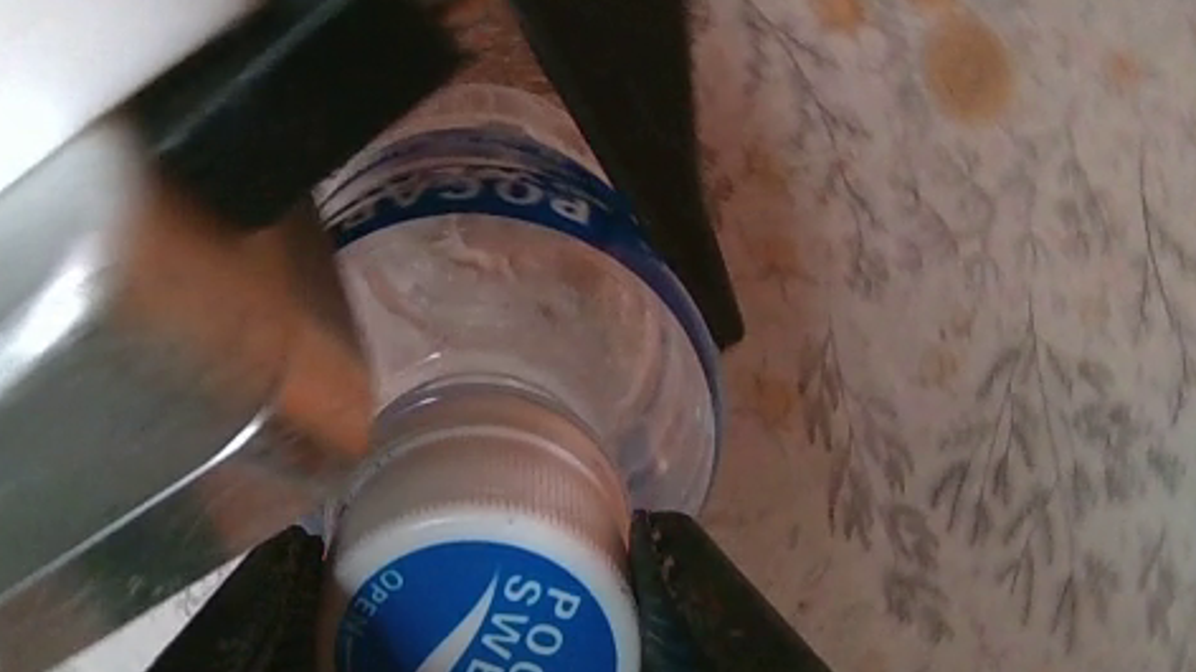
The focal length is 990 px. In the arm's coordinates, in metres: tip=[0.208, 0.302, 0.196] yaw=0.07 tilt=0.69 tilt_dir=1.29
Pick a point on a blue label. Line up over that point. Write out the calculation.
Blue label: at (475, 647)
Spot straight below the gripper: (472, 570)
Gap right in the image: about -0.004 m
Gap up in the image: about -0.004 m
Image right, in the arm's axes = (cos(yaw), sin(yaw)) = (cos(0.07), sin(0.07)) = (0.998, 0.070)
Image up, in the arm's axes = (-sin(yaw), cos(yaw)) = (-0.070, 0.998)
Move = gap right * image right + gap up * image up = -0.004 * (0.998, 0.070) + (-0.004) * (-0.070, 0.998) = (-0.004, -0.004) m
New position = tip + move = (0.208, 0.302) + (-0.004, -0.004) = (0.204, 0.298) m
Length of the move = sqrt((-0.004)^2 + (-0.004)^2) = 0.006 m
Lined up before moving (within 0.02 m)? 0.006 < 0.02, so yes
